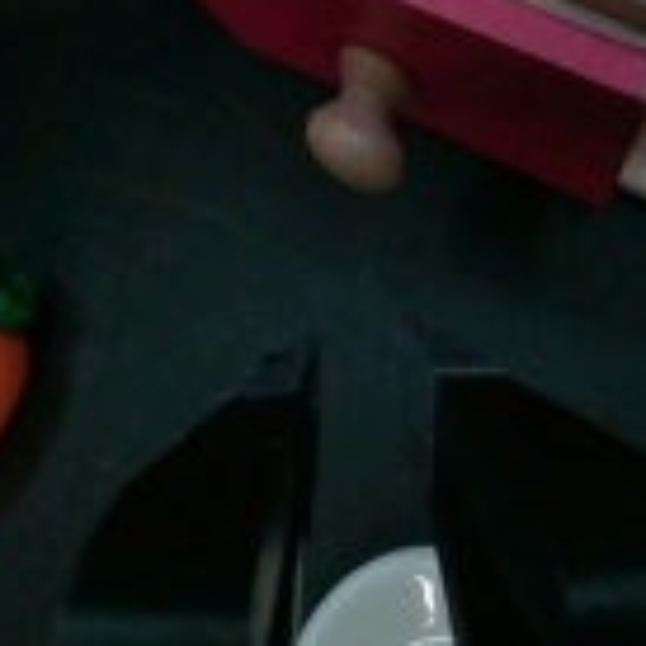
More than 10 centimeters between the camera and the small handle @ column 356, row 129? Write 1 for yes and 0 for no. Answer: 1
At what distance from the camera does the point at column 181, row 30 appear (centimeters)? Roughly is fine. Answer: 26
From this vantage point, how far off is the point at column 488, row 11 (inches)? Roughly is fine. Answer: 5
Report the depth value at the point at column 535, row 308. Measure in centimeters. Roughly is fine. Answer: 22
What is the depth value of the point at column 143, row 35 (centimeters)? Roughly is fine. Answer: 27
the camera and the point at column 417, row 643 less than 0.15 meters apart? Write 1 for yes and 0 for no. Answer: 0
